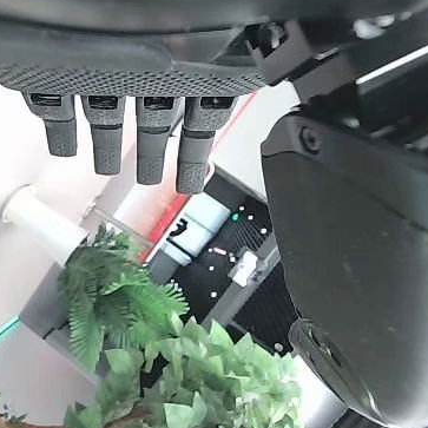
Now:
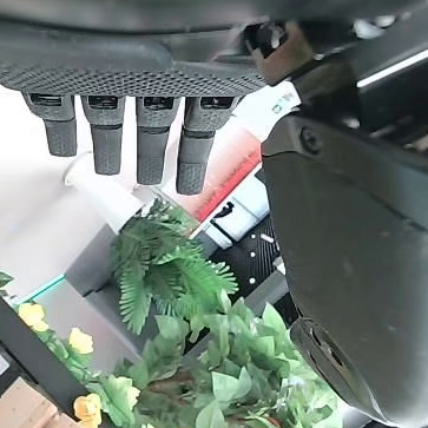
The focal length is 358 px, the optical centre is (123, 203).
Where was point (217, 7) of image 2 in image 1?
on the gripper
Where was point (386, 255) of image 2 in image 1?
on the gripper
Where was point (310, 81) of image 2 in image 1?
on the gripper
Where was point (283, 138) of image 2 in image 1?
on the gripper
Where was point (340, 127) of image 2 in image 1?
on the gripper
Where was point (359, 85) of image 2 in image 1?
on the gripper
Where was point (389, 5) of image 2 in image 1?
on the gripper
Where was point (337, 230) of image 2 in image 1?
on the gripper
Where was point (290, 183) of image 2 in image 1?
on the gripper
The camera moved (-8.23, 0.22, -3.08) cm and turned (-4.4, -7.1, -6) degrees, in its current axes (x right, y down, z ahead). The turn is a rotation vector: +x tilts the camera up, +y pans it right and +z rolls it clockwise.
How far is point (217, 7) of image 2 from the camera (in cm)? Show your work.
Match in image 1: it moves with the camera, so can't triangulate
Depth by eye ~ 4.8 cm
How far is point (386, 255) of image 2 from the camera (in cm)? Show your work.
Match in image 1: it moves with the camera, so can't triangulate
Depth by eye ~ 5.8 cm
